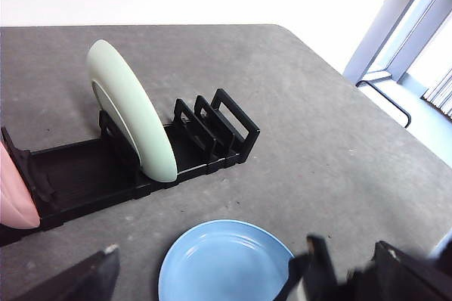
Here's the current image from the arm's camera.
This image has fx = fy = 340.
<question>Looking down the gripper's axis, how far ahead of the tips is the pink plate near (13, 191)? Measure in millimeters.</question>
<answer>251 millimeters</answer>
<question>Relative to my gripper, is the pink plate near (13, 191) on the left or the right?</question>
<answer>left</answer>
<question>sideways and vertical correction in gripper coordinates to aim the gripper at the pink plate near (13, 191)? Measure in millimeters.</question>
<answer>266 millimeters left and 87 millimeters down</answer>
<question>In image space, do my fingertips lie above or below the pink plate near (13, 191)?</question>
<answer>below</answer>
